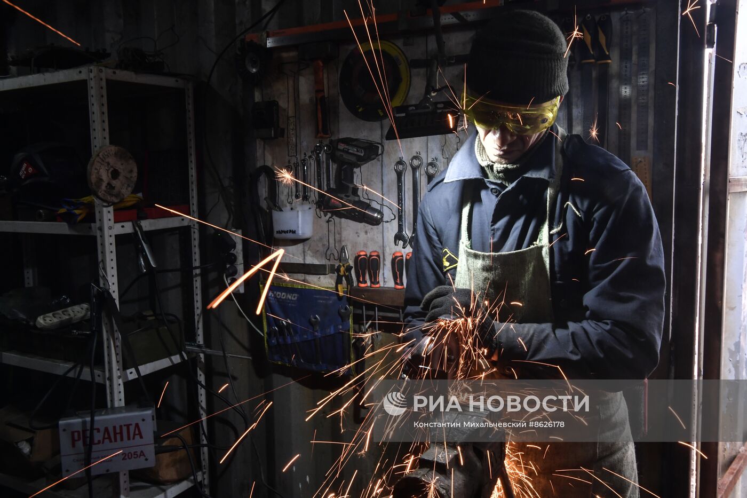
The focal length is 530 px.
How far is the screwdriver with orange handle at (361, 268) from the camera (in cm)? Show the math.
Opposite edges: (360, 250), (360, 287)
Real size across the view ≈ 14.9 cm
Size in pixels = 287 - 250 = 37 px
Distance from the camera = focal length · real size / size in pixels = 530 · 14.9 / 37 = 213.4 cm
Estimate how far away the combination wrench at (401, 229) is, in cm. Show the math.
Opposite edges: (402, 158), (401, 246)
Real size across the view ≈ 34.6 cm
Size in pixels = √((402 - 401)² + (246 - 158)²) = 88 px
Distance from the camera = focal length · real size / size in pixels = 530 · 34.6 / 88 = 208.4 cm
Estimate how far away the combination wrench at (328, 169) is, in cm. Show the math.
Opposite edges: (328, 143), (328, 190)
Real size across the view ≈ 19.5 cm
Size in pixels = 190 - 143 = 47 px
Distance from the camera = focal length · real size / size in pixels = 530 · 19.5 / 47 = 219.9 cm
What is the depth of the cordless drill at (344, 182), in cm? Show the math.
Opposite edges: (351, 137), (351, 221)
Real size across the view ≈ 33.9 cm
Size in pixels = 221 - 137 = 84 px
Distance from the camera = focal length · real size / size in pixels = 530 · 33.9 / 84 = 213.9 cm
